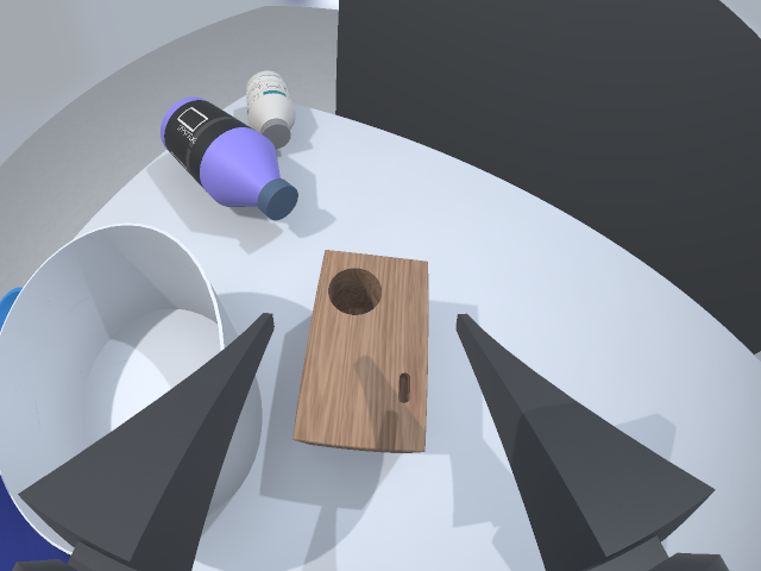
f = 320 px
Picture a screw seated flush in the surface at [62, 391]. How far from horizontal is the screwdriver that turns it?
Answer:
Roughly 6°.
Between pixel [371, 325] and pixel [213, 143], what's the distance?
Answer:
Roughly 8 inches.
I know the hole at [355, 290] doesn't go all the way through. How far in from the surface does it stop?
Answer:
Roughly 2 inches.
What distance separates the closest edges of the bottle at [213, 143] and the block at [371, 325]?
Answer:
Roughly 3 inches.
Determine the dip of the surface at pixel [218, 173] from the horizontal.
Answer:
Roughly 58°.
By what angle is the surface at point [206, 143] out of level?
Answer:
Roughly 30°.
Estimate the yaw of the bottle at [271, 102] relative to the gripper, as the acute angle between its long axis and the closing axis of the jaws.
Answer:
Roughly 71°.
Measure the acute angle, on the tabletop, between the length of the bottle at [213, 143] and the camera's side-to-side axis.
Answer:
Roughly 42°.
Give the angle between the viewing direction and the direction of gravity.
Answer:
Roughly 31°.
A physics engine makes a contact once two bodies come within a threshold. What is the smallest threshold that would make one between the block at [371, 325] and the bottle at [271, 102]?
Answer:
Roughly 7 inches.
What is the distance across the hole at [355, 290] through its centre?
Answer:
Roughly 1 inch.
